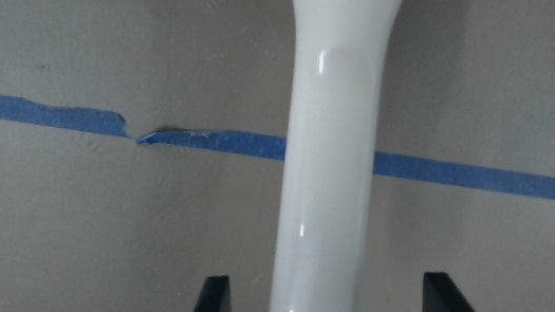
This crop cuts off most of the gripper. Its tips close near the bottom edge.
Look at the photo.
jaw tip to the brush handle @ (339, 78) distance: 7.5 centimetres
